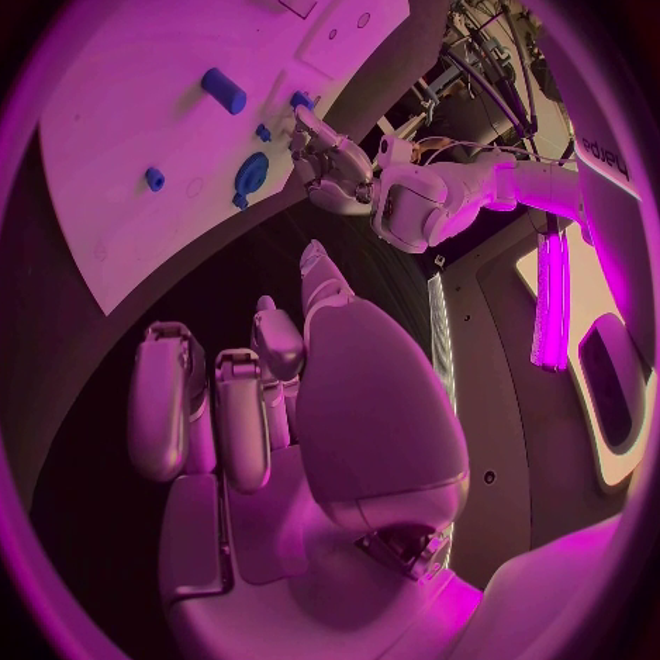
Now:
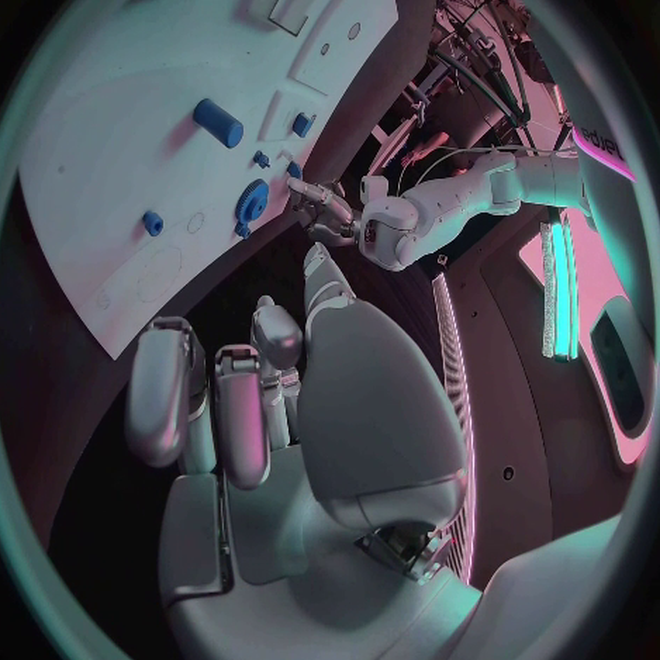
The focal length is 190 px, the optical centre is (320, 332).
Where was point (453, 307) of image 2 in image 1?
[447, 309]
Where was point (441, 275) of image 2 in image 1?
[437, 276]
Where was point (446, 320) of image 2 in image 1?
[439, 321]
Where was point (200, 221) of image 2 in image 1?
[199, 186]
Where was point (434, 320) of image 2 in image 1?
[427, 319]
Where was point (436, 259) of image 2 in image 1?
[434, 259]
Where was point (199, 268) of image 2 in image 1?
[195, 233]
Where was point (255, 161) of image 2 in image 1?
[257, 133]
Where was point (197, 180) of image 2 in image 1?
[200, 145]
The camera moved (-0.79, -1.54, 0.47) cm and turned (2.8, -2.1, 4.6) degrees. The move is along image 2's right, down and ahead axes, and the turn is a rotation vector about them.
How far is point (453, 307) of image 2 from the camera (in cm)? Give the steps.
Match in image 1: (447, 309)
Lens distortion: too large to triangulate
Depth ≈ 200.8 cm
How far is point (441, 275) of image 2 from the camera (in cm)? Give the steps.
Match in image 1: (437, 276)
Lens distortion: too large to triangulate
Depth ≈ 258.3 cm
